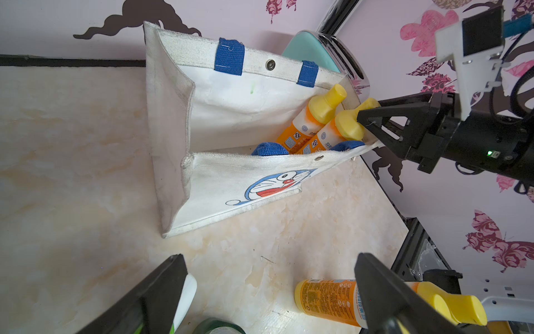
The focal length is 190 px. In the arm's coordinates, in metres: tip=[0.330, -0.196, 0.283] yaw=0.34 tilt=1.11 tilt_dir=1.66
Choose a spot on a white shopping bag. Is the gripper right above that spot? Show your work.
White shopping bag: pixel (227, 93)
Spot straight below the gripper: (192, 283)
Error right in the picture: about -0.024 m (measured in the arm's xy plane; from this camera angle, the point appears right of the landing spot)
Error up in the picture: about 0.212 m
Picture right, in the arm's axes = (cos(yaw), sin(yaw)) = (cos(0.34), sin(0.34)) = (0.943, 0.333)
Picture up, in the arm's axes = (-sin(yaw), cos(yaw)) = (-0.333, 0.943)
Move = error right * picture right + error up * picture up = -0.024 * (0.943, 0.333) + 0.212 * (-0.333, 0.943) = (-0.093, 0.192) m
New position = tip + move = (0.330, -0.196) + (-0.093, 0.192) = (0.237, -0.004) m
Length of the move = sqrt((-0.093)^2 + 0.192^2) = 0.213 m
Lined up (within 0.02 m)? 0.213 >= 0.02, so no
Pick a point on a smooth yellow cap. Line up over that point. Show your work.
Smooth yellow cap: pixel (321, 105)
Spot straight below the gripper: (192, 283)
Error right in the picture: about 0.131 m
Error up in the picture: about 0.241 m
Picture right, in the arm's axes = (cos(yaw), sin(yaw)) = (cos(0.34), sin(0.34)) = (0.943, 0.333)
Picture up, in the arm's axes = (-sin(yaw), cos(yaw)) = (-0.333, 0.943)
Move = error right * picture right + error up * picture up = 0.131 * (0.943, 0.333) + 0.241 * (-0.333, 0.943) = (0.043, 0.271) m
New position = tip + move = (0.330, -0.196) + (0.043, 0.271) = (0.373, 0.075) m
Length of the move = sqrt(0.043^2 + 0.271^2) = 0.274 m
Lined up before the move (within 0.02 m)? 0.274 >= 0.02, so no
